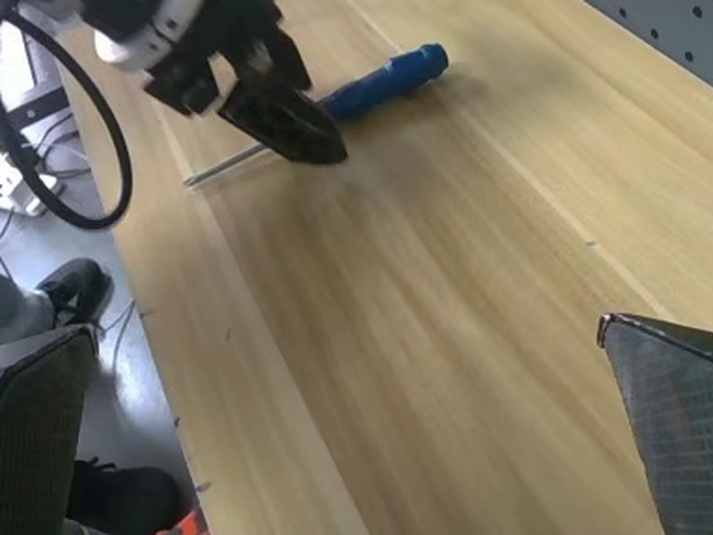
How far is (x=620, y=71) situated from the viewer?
39.0 cm

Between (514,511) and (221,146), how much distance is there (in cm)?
25.7

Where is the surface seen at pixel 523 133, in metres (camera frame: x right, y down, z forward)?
(0.082, -0.067, 0.376)

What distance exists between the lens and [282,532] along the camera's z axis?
27.2cm

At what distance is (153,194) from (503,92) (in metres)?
0.197

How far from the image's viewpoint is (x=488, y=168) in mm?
366

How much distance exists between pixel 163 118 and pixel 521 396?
0.280m

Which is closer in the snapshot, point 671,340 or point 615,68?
point 671,340

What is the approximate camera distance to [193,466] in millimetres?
294

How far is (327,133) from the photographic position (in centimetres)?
36.8

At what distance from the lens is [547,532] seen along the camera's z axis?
25.8 centimetres

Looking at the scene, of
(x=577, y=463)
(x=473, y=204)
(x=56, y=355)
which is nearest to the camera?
(x=56, y=355)

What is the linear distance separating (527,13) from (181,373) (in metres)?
0.283

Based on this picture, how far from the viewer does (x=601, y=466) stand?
26.8 cm

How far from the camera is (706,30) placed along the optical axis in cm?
35.8

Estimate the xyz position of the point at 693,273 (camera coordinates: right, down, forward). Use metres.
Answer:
(0.133, 0.002, 0.306)

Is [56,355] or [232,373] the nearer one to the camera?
[56,355]

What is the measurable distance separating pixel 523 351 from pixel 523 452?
0.043 m

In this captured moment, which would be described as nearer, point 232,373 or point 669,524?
point 669,524

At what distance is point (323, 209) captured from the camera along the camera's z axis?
37.3 centimetres

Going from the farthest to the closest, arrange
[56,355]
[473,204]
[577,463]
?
[473,204]
[577,463]
[56,355]

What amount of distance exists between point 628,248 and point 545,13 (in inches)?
6.92

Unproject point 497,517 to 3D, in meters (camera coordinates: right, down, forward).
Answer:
(0.049, 0.088, 0.264)
